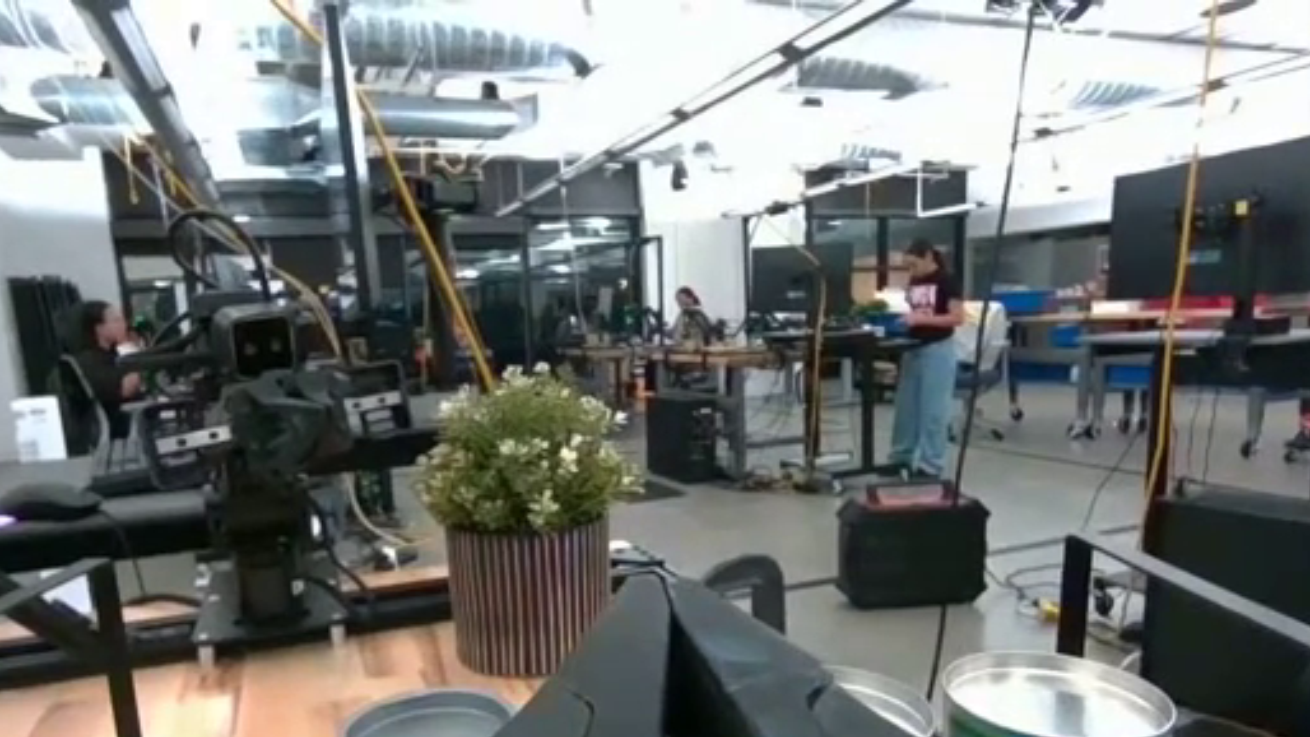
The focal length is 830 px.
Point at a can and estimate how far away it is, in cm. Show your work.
Position in the image: (1048, 712)
Edge pixels: (944, 712), (1173, 712)
Span in pixels = 1173 - 944 = 229 px
Real span ≈ 7.3 cm
Depth = focal length * real span / span in pixels = 830 * 7.3 / 229 = 26.5 cm
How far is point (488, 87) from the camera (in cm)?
497.2
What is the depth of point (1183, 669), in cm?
215.2
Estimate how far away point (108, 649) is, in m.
0.353
